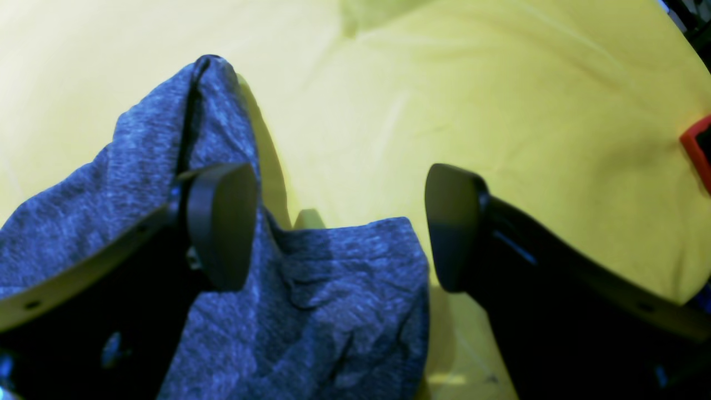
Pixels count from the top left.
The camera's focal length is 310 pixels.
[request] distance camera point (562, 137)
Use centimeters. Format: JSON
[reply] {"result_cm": 16.4}
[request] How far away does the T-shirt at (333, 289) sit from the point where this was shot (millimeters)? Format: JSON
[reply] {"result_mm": 148}
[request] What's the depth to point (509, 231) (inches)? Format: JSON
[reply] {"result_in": 2.7}
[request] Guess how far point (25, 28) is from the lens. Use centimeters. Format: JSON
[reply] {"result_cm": 19.4}
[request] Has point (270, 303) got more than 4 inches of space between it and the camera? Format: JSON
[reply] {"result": true}
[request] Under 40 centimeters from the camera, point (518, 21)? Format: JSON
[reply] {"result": true}
